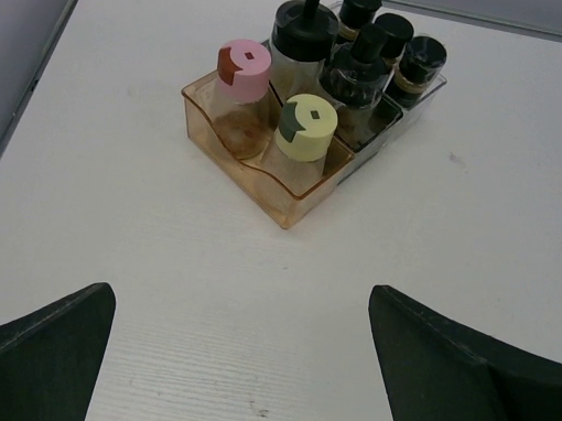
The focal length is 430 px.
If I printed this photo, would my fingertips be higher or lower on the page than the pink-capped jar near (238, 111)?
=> Lower.
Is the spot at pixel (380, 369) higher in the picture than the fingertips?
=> No.
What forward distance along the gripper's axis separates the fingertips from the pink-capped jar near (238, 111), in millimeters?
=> 261 millimeters.
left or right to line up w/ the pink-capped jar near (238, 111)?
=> Left.
